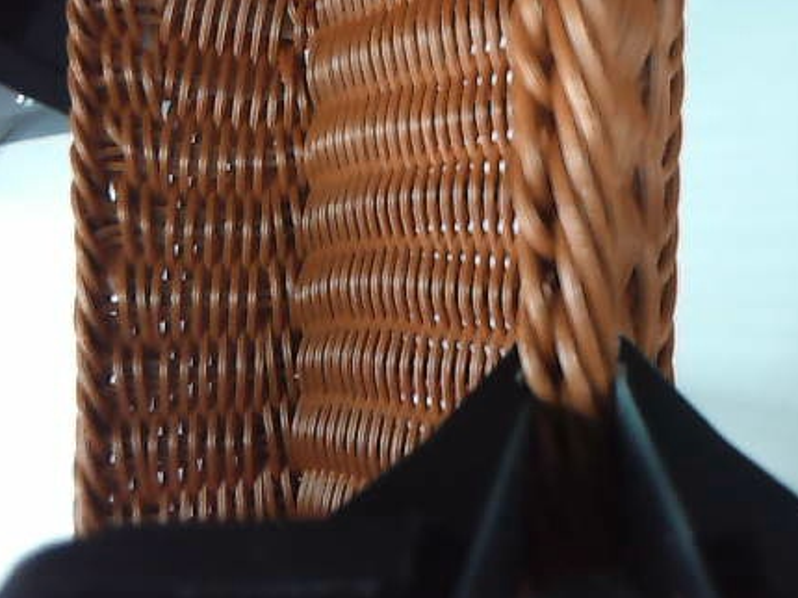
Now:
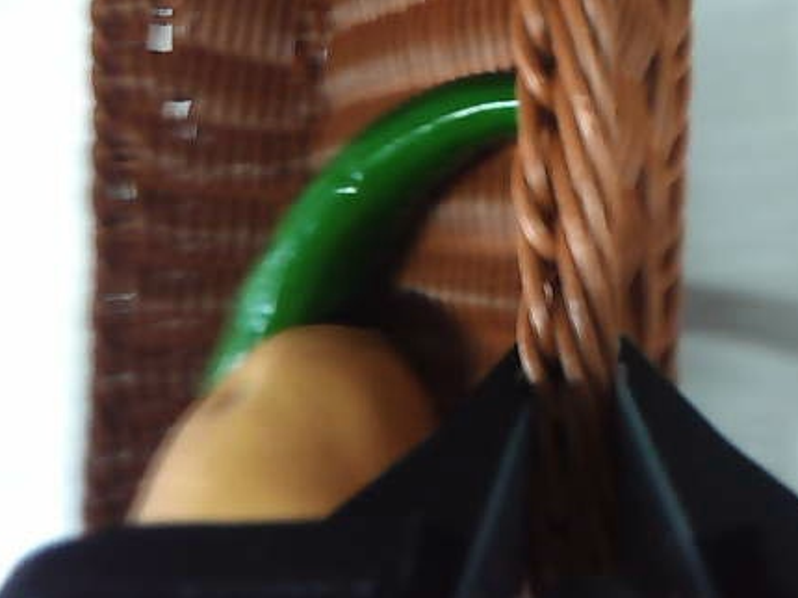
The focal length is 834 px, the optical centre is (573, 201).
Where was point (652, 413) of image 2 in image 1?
on the gripper
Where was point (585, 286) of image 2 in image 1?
moved
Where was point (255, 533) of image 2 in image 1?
on the gripper
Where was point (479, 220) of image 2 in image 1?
hidden
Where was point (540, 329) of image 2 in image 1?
moved
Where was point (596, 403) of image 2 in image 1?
moved
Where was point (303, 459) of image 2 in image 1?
out of view
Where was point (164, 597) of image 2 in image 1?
on the gripper
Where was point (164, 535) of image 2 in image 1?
on the gripper
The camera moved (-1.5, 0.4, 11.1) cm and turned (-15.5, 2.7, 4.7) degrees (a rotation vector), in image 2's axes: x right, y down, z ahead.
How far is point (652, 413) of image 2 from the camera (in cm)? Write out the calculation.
Match in image 1: it moves with the camera, so can't triangulate
Depth by eye ≈ 10.4 cm
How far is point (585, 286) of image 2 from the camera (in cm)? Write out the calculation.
Match in image 1: it moved, so can't triangulate
Depth by eye ≈ 11.2 cm
